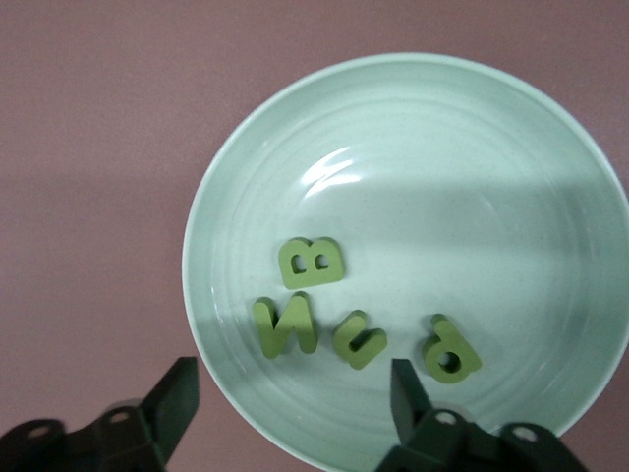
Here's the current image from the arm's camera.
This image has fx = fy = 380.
Between the spot at (x=80, y=273) and the spot at (x=441, y=312), the one lying at greater depth is the spot at (x=80, y=273).
In this image, the depth of the spot at (x=252, y=140) is roughly 0.18 metres.
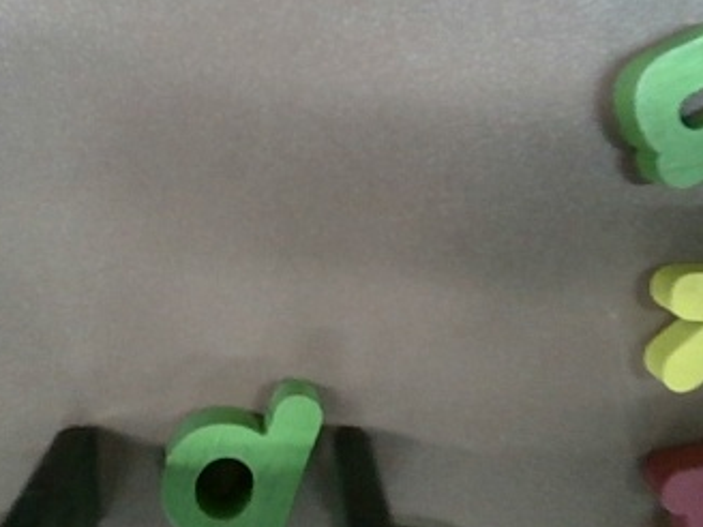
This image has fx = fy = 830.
In this image, the depth of the spot at (x=303, y=112) is roughly 0.14 metres.
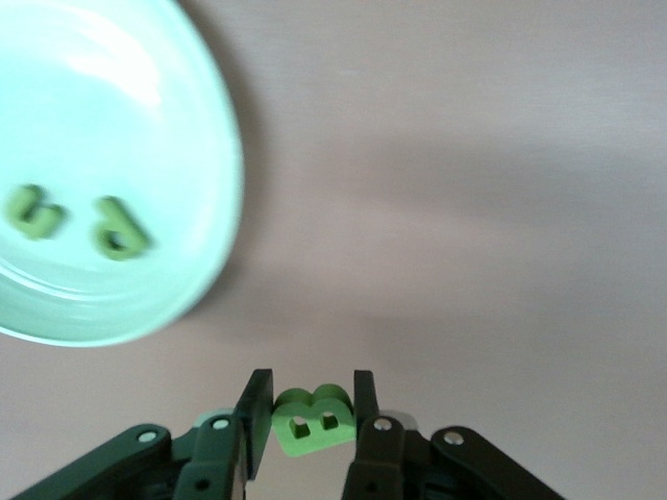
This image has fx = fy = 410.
In this image, the depth of the spot at (x=388, y=122) is roughly 0.20 metres.
